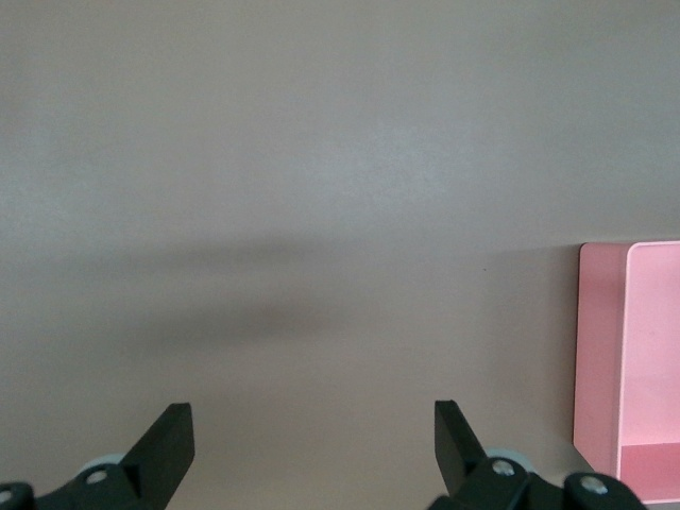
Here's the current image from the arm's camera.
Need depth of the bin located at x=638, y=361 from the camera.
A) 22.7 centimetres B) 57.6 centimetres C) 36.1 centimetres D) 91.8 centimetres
B
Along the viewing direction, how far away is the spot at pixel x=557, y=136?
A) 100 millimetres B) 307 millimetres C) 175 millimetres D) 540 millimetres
D
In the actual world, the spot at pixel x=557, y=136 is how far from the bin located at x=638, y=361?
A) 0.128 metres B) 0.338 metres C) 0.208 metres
B
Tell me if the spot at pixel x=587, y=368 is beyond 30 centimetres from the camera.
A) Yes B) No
A
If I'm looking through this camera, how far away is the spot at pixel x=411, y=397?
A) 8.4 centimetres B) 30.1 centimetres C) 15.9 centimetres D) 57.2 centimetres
D
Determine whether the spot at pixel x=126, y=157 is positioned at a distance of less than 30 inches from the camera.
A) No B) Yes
B
